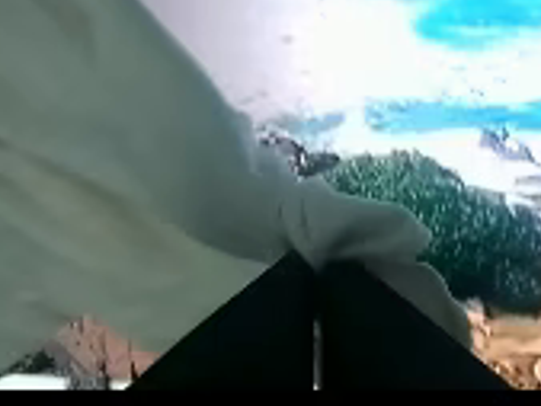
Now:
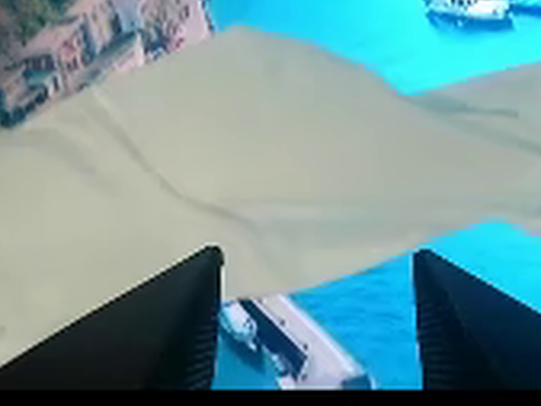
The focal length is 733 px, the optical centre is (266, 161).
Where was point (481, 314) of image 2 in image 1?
on the gripper
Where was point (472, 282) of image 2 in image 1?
on the gripper
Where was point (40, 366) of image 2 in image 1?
on the gripper
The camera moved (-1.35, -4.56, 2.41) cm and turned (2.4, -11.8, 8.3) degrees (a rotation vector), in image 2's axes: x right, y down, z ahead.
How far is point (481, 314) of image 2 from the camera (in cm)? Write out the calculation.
In image 1: it moves with the camera, so can't triangulate
Estimated depth: about 12.5 cm
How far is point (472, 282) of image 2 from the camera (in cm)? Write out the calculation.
In image 1: it moves with the camera, so can't triangulate
Estimated depth: about 14.2 cm
